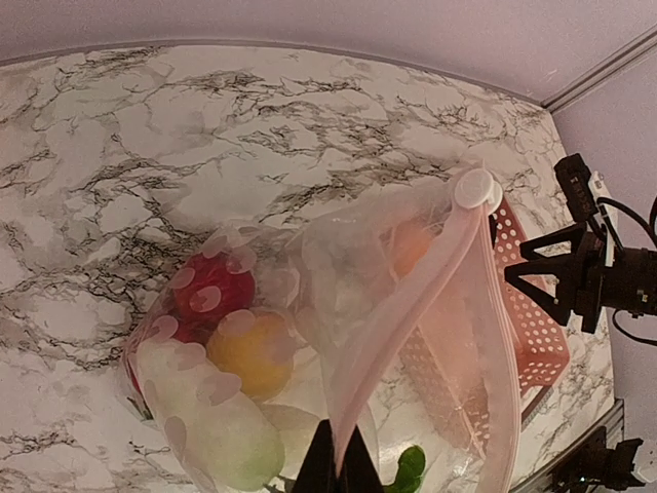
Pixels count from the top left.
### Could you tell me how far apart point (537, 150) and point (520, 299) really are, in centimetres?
Straight line: 36.1 centimetres.

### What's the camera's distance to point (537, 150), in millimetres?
Point (537, 150) sits about 604 millimetres away.

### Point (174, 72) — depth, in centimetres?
Roughly 37.0 centimetres from the viewpoint.

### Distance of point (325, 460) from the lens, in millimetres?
It's roughly 70 millimetres from the lens.

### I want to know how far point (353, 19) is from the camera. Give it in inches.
16.9 inches, roughly.

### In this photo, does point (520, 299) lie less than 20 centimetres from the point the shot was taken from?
nope

